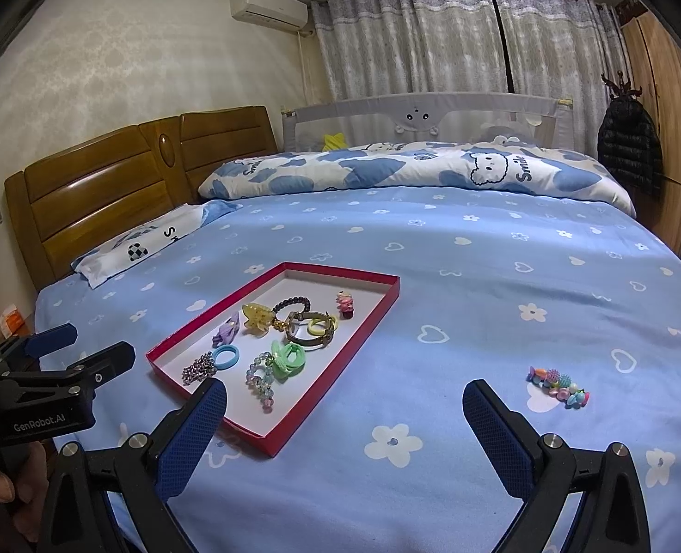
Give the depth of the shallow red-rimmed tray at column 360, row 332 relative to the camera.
30.2 centimeters

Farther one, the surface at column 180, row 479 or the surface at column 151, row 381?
the surface at column 151, row 381

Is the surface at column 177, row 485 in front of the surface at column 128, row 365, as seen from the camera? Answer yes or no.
yes

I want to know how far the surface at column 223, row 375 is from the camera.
28.4 centimeters

